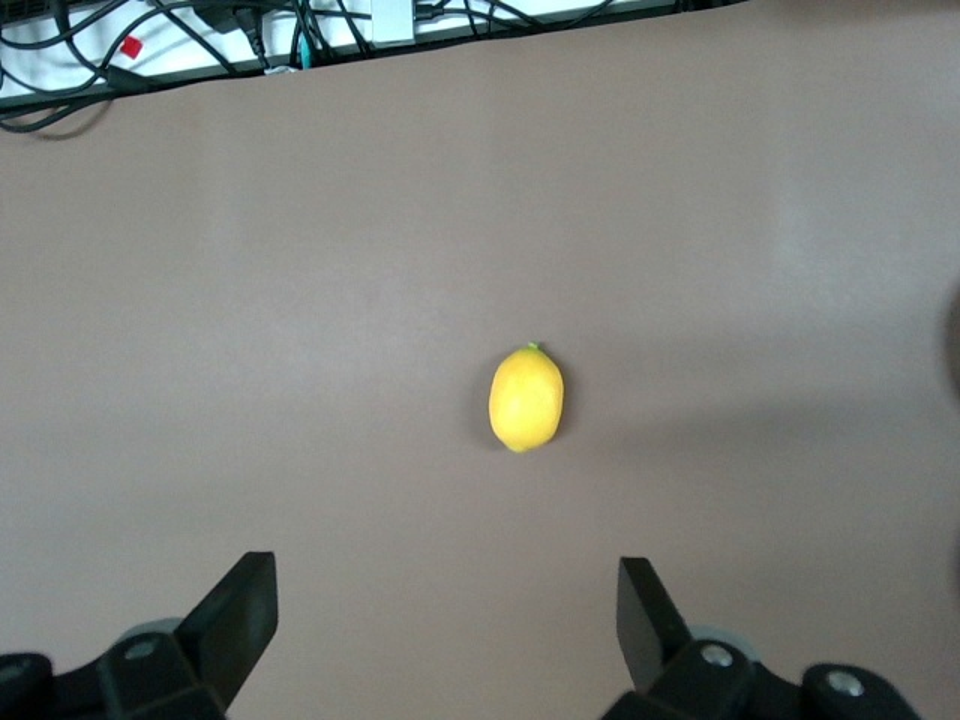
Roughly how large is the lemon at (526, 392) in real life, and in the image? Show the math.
True size ≈ 9.0 cm
Opposite edges: (526, 347), (526, 452)
Size in pixels = 452 − 347 = 105 px
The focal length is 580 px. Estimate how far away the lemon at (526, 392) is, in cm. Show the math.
Depth = focal length × true size / size in pixels = 580 × 9.0 / 105 = 49.7 cm
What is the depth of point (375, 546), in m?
0.550
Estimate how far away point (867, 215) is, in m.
0.504
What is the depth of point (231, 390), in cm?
55.7
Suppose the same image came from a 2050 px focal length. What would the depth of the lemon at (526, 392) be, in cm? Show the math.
Depth = focal length × true size / size in pixels = 2050 × 9.0 / 105 = 175.7 cm
